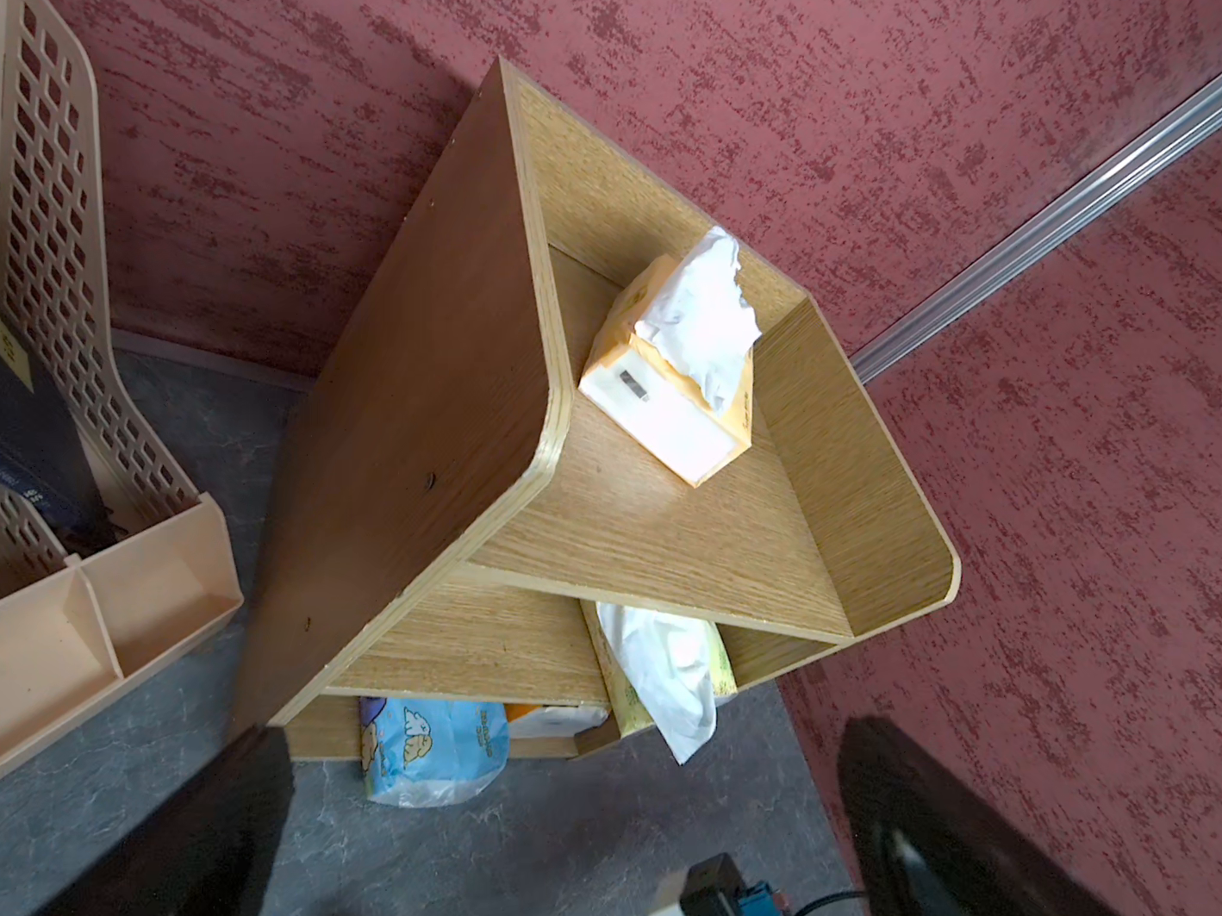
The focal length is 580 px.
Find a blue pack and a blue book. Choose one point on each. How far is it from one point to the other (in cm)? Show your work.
Blue pack: pixel (432, 745), depth ≈ 44.3 cm
Blue book: pixel (7, 415), depth ≈ 32.7 cm
Offset in the image plane ≈ 31.8 cm
Depth offset = 44.3 − 32.7 = 11.6 cm
Straight-line distance = √(offset in the image plane² + depth offset²) = √(31.8² + 11.6²) = 33.8 cm
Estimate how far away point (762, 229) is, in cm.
64.3
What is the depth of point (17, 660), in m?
0.347
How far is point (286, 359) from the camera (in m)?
0.634
